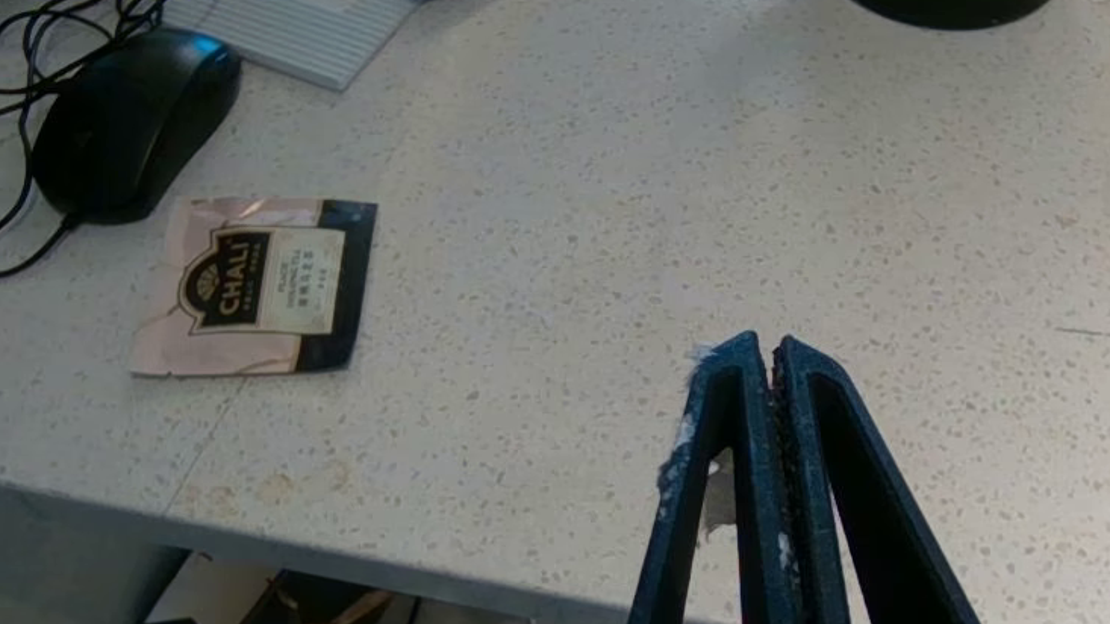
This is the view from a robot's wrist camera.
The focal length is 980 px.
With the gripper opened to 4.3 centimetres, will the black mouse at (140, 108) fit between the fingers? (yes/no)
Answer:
No.
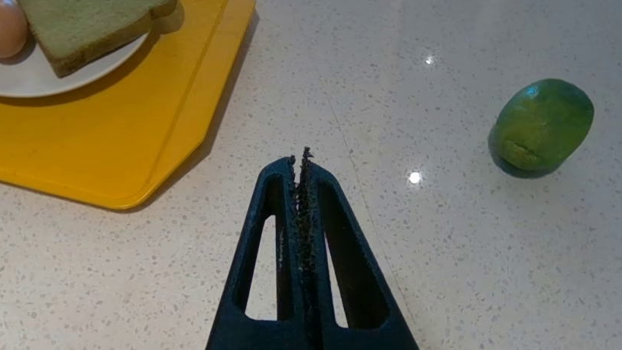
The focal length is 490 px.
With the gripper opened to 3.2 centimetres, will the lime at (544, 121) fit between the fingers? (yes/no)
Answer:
No.
